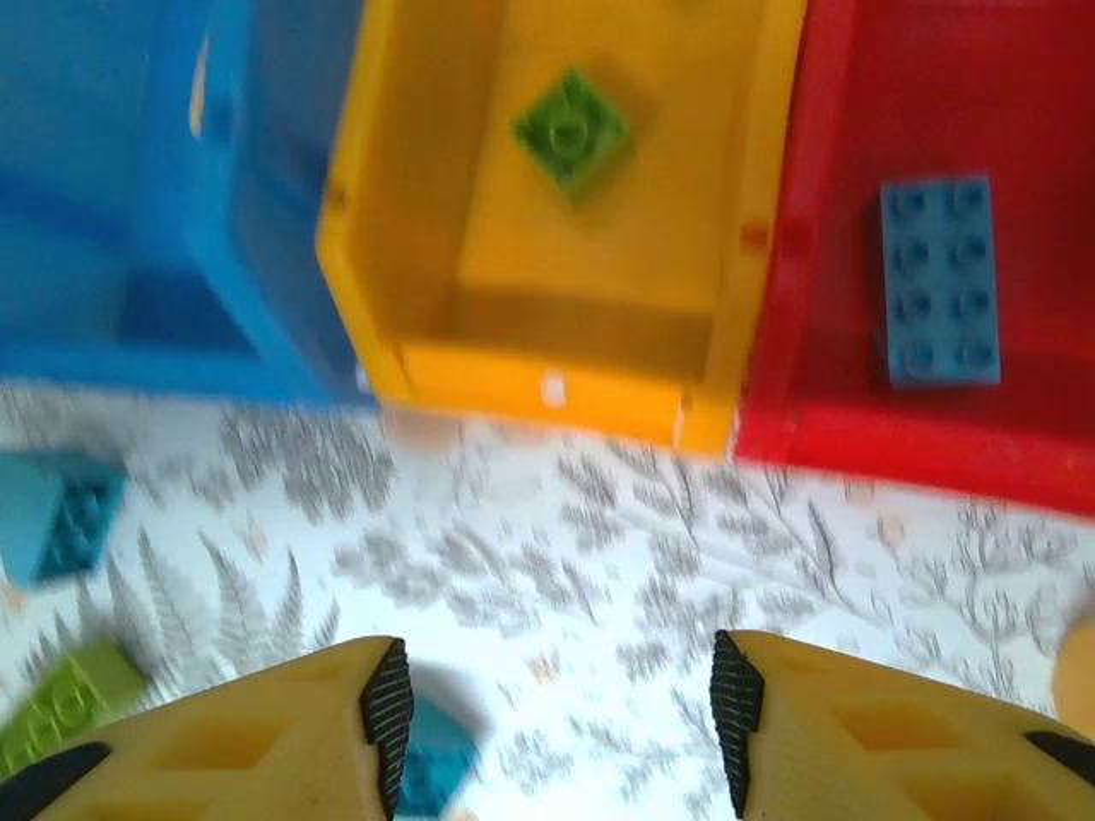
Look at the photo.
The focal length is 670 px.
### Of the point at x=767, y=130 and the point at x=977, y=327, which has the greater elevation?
the point at x=767, y=130

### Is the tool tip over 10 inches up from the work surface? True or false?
false

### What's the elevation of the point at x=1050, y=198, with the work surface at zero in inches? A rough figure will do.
roughly 0 inches

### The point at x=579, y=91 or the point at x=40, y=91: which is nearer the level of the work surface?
the point at x=579, y=91

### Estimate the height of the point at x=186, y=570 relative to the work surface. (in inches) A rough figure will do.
roughly 0 inches

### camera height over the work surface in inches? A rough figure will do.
roughly 10 inches

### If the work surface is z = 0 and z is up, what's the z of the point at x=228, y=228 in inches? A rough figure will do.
roughly 4 inches

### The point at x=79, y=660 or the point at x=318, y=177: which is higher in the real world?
the point at x=318, y=177

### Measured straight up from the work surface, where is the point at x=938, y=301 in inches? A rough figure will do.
roughly 1 inch

